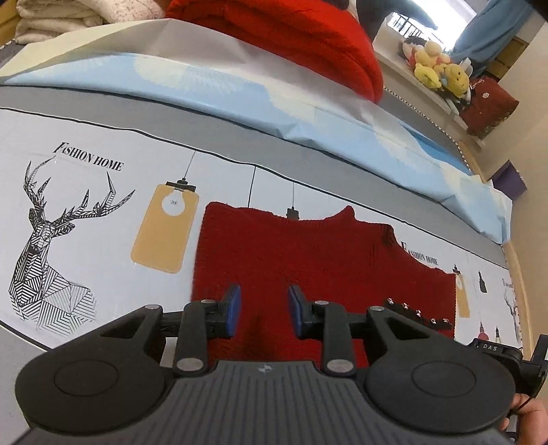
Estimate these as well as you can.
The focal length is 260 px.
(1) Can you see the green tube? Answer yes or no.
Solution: No.
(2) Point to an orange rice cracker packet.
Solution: This image doesn't seem to have an orange rice cracker packet in it.
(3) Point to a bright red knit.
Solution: (x=301, y=37)
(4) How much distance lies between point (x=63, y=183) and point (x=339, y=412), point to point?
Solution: 370 mm.
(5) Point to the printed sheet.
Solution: (x=103, y=212)
